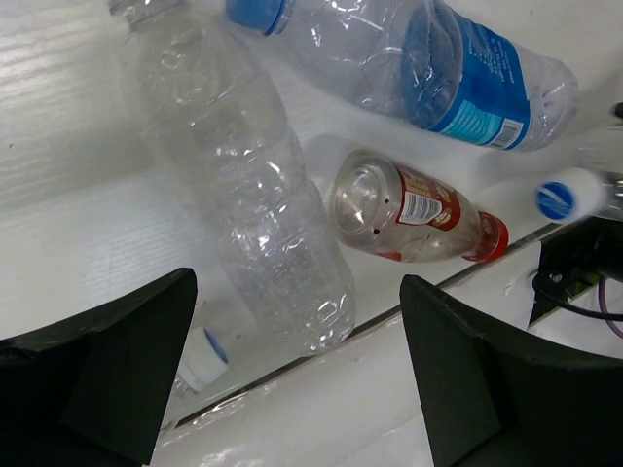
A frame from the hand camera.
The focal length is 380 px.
The depth of the spot at pixel 299,22 is 20.3 cm.
The depth of the spot at pixel 382,253 is 24.3 cm.
The depth of the spot at pixel 135,379 is 10.1 cm.
